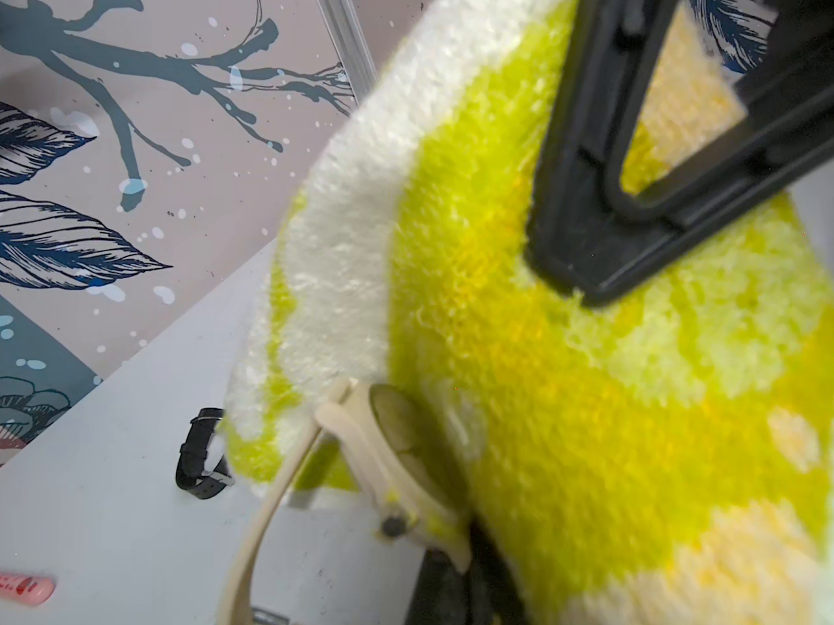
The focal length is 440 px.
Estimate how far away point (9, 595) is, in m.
0.322
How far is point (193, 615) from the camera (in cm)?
28.3
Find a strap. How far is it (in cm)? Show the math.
Pixel: (201, 482)
Edge pixels: (195, 417), (207, 498)
Span in pixels = sqrt((207 - 195)**2 + (498 - 417)**2) = 82 px
Actual span ~ 6.5 cm
Distance from the camera = focal length * actual span / span in pixels = 440 * 6.5 / 82 = 34.9 cm
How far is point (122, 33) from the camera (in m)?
0.521
